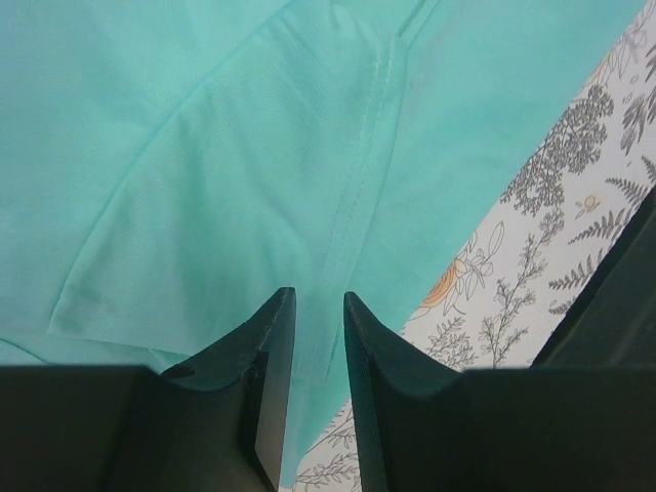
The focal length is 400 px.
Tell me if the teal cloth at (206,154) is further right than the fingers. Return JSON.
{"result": false}

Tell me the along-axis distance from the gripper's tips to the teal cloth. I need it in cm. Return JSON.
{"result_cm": 5.0}

